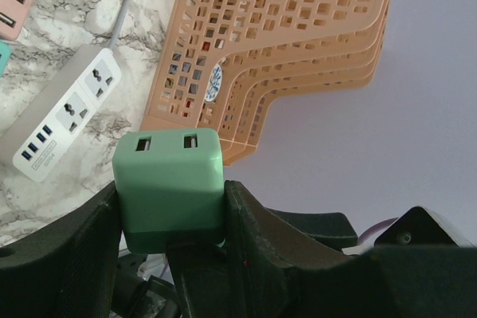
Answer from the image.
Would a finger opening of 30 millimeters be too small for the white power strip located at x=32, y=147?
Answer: yes
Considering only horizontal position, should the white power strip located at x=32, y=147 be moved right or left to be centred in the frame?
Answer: right
